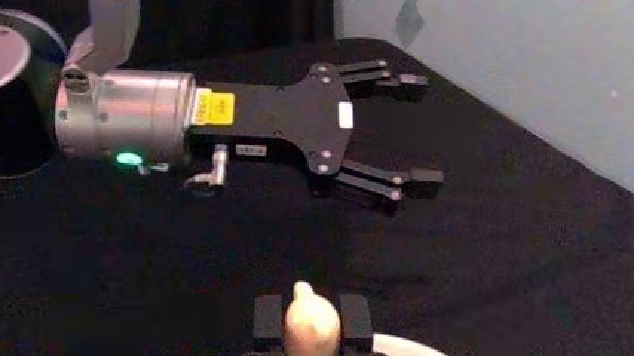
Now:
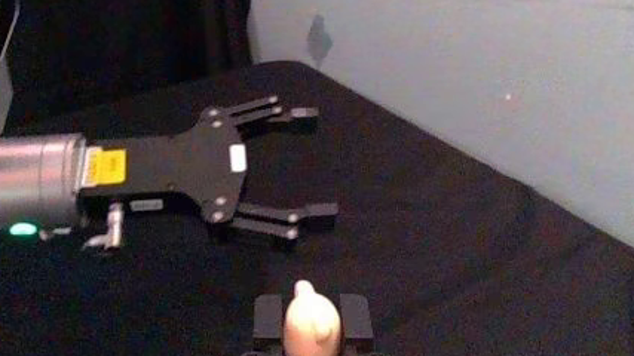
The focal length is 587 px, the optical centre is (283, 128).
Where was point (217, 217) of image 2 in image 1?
[322, 169]
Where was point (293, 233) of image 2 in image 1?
[397, 195]
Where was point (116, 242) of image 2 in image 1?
[220, 181]
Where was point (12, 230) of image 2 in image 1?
[119, 158]
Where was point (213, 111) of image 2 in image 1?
[322, 67]
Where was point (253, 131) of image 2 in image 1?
[359, 91]
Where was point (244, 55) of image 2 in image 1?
[327, 30]
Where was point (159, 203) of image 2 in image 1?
[263, 150]
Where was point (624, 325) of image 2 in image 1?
out of view
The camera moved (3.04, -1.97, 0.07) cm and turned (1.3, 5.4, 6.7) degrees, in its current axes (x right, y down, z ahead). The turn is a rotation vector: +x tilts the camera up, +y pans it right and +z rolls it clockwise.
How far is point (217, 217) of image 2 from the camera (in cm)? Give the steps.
In image 1: (322, 169)
Lens distortion: small
With the camera's turn undone = (322, 169) rotated by (-1.3, -5.4, -6.7) degrees = (272, 181)
Parallax in x = 272 - 217 = 55 px
Pixels from centre = 272 - 283 = -11 px
Depth = (focal length * move right - pixels from centre * move ahead) / parallax = (587 * 3.04 - (-11) * 0.07) / 55 = (1784.48 - (-0.77)) / 55 = 1785.25 / 55 = 32.5 cm
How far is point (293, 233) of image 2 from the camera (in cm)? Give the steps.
In image 1: (397, 195)
Lens distortion: small
With the camera's turn undone = (397, 195) rotated by (-1.3, -5.4, -6.7) degrees = (348, 197)
Parallax in x = 348 - 293 = 55 px
Pixels from centre = 348 - 283 = 65 px
Depth = (focal length * move right - pixels from centre * move ahead) / parallax = (587 * 3.04 - 65 * 0.07) / 55 = (1784.48 - 4.55) / 55 = 1779.93 / 55 = 32.4 cm
